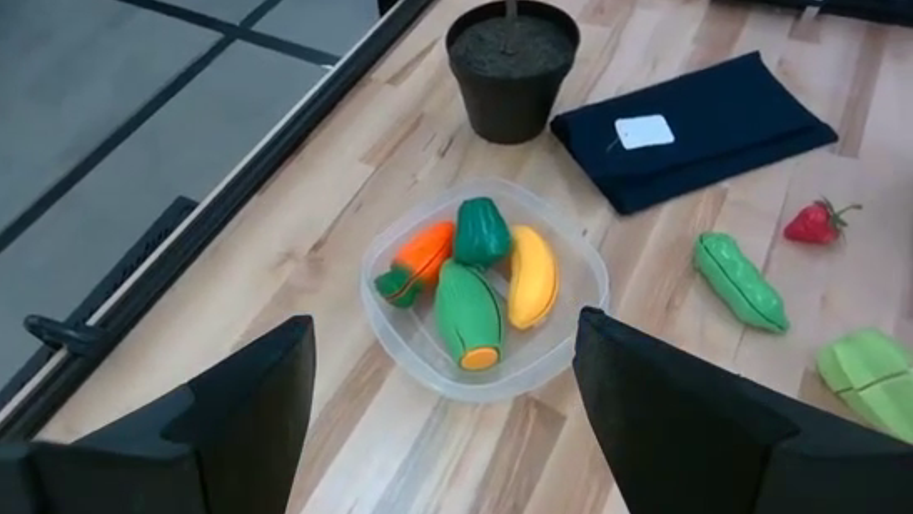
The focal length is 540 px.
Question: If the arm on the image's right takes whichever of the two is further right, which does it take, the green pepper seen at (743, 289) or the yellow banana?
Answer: the green pepper

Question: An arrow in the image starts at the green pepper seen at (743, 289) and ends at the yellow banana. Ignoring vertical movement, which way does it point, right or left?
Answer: left

